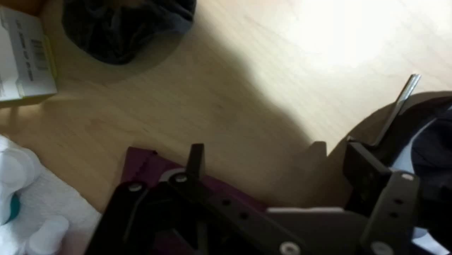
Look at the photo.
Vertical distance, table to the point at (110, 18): 22 millimetres
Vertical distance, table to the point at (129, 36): 20 millimetres
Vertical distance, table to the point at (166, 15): 24 millimetres
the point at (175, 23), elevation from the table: 22 millimetres
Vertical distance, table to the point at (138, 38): 21 millimetres
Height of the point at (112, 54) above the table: 17 millimetres
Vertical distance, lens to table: 181 millimetres
